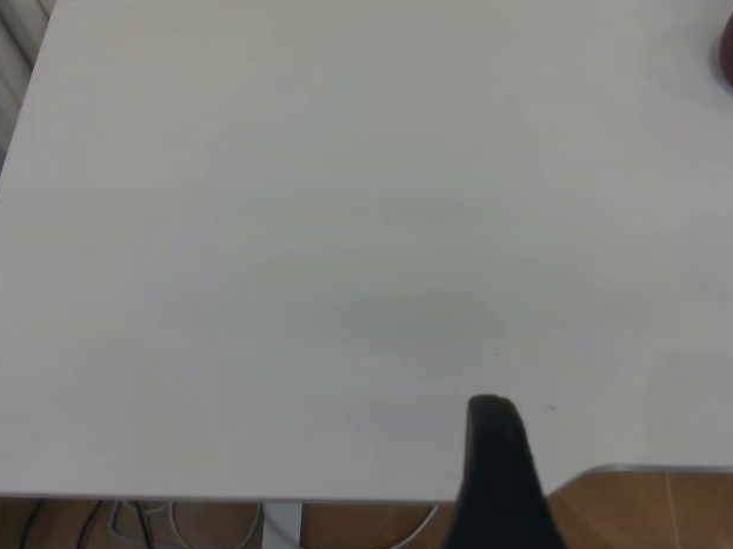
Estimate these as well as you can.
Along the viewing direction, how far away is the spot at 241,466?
461 millimetres.
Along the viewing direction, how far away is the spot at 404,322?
499 millimetres.
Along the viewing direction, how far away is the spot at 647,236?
519 millimetres.
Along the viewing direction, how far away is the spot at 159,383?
489 millimetres.
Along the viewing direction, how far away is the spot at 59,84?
618 millimetres.
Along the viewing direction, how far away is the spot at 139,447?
471 millimetres.
